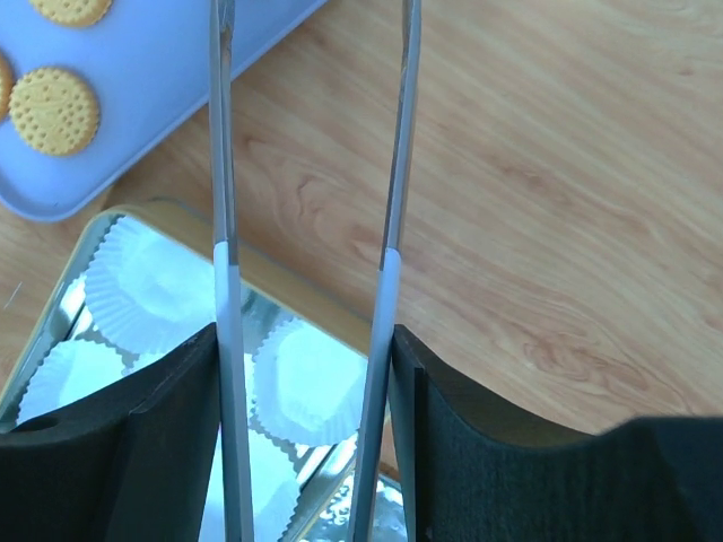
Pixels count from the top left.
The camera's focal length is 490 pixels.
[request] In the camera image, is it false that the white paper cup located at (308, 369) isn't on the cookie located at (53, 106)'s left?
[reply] No.
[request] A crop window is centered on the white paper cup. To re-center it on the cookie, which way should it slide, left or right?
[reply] Left.
